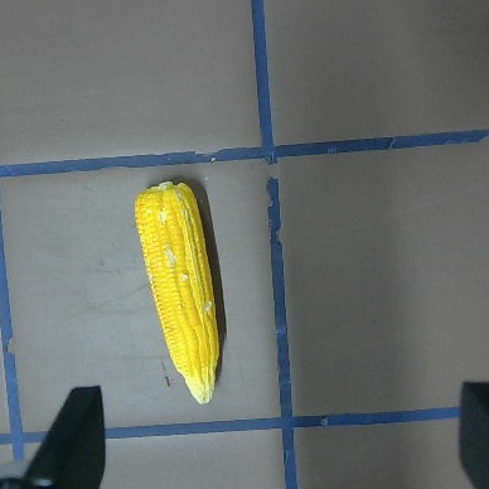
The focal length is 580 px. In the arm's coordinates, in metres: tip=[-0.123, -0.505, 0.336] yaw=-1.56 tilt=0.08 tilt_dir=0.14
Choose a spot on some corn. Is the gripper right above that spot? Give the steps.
Corn: at (168, 214)
Where the gripper would land: (253, 241)
Offset right in the picture: about -0.068 m
Offset up in the picture: about 0.028 m
Picture right, in the arm's axes = (cos(yaw), sin(yaw)) = (cos(-1.56), sin(-1.56)) = (0.011, -1.000)
Picture up, in the arm's axes = (-sin(yaw), cos(yaw)) = (1.000, 0.011)
Move = offset right * picture right + offset up * picture up = -0.068 * (0.011, -1.000) + 0.028 * (1.000, 0.011) = (0.027, 0.068) m
Goal = tip + move = (-0.123, -0.505) + (0.027, 0.068) = (-0.096, -0.437) m
Distance to move = sqrt(0.027^2 + 0.068^2) = 0.073 m
Lined up (within 0.02 m)? 0.073 >= 0.02, so no
